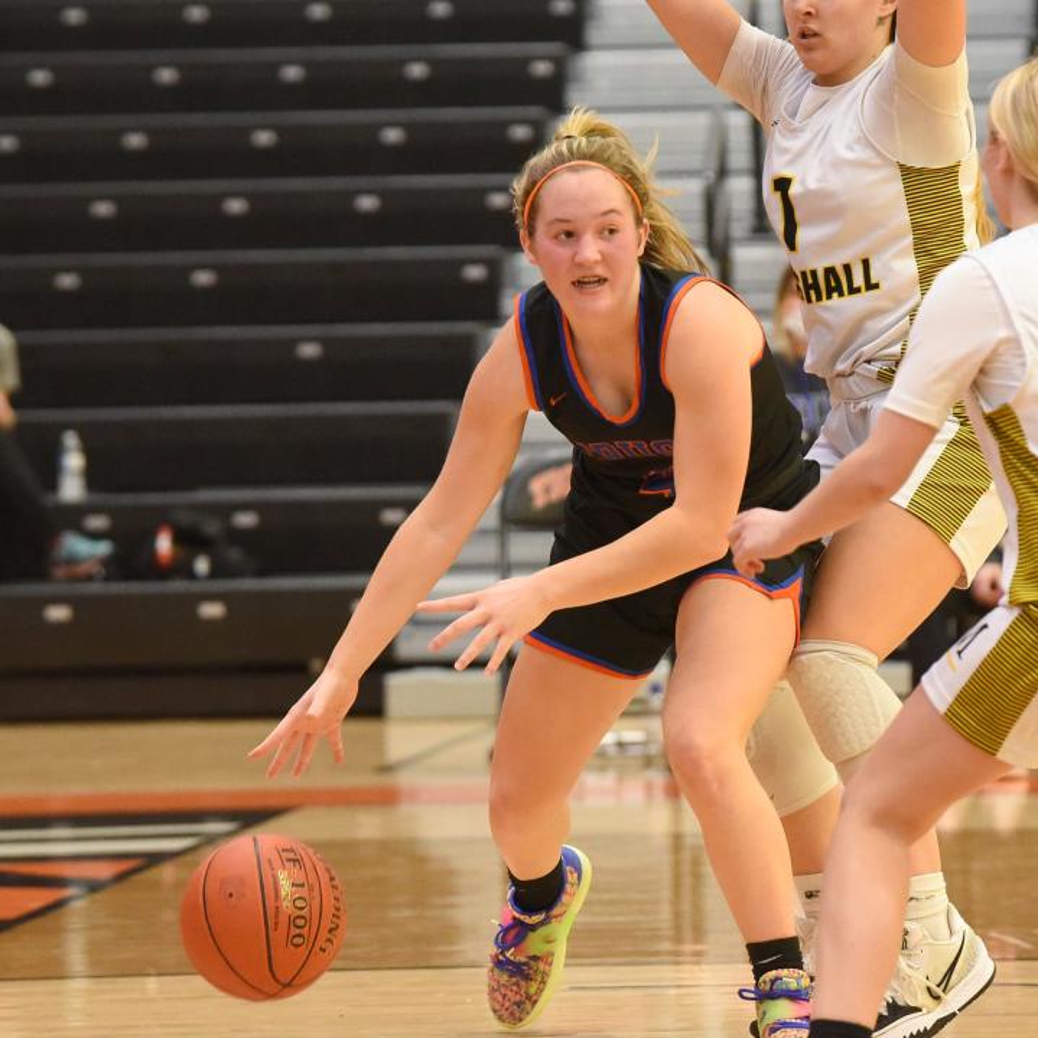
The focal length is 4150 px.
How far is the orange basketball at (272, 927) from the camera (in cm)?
646.5
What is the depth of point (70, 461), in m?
18.828
